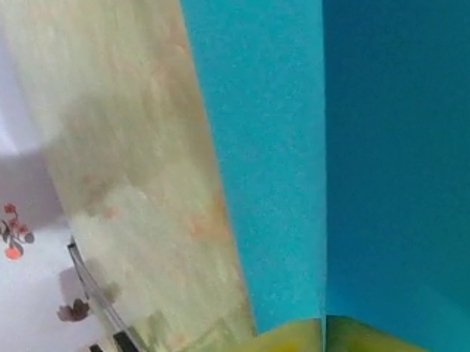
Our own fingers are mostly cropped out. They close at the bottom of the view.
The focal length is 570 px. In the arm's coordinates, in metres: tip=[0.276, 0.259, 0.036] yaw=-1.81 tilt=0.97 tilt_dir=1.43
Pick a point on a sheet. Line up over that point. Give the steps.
Sheet: at (417, 50)
Spot straight below the gripper: (415, 291)
Error right in the image ≈ -0.004 m
Error up in the image ≈ 0.045 m
Image right, in the arm's axes = (cos(yaw), sin(yaw)) = (cos(-1.81), sin(-1.81)) = (-0.237, -0.972)
Image up, in the arm's axes = (-sin(yaw), cos(yaw)) = (0.972, -0.237)
Move = error right × image right + error up × image up = -0.004 × (-0.237, -0.972) + 0.045 × (0.972, -0.237) = (0.045, -0.007) m
Goal = tip + move = (0.276, 0.259) + (0.045, -0.007) = (0.321, 0.252) m
Length of the move = √(0.045² + (-0.007)²) = 0.046 m
Lined up before moving (within 0.02 m)? 0.046 ≥ 0.02, so no
